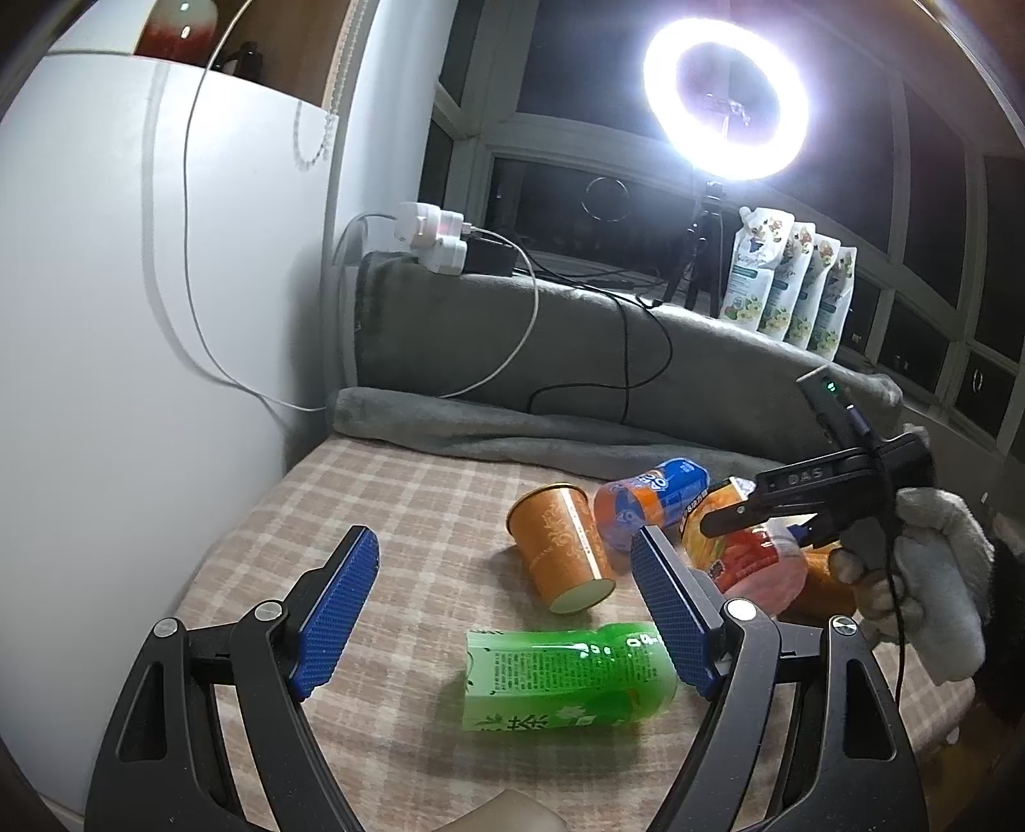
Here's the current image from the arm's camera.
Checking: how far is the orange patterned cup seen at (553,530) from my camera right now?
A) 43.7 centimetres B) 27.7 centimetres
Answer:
B
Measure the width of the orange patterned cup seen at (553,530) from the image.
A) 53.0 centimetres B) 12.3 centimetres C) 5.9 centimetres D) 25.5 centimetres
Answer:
C
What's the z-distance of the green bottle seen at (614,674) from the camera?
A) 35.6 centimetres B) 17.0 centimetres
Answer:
B
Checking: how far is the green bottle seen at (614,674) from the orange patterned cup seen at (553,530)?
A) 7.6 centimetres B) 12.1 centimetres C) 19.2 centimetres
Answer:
B
